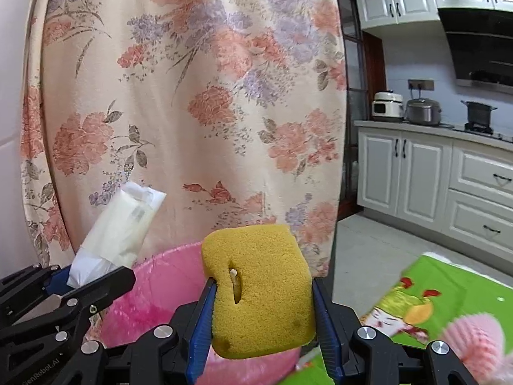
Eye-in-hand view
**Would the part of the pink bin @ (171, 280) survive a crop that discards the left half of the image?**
no

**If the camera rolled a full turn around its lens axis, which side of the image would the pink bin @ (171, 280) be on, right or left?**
left

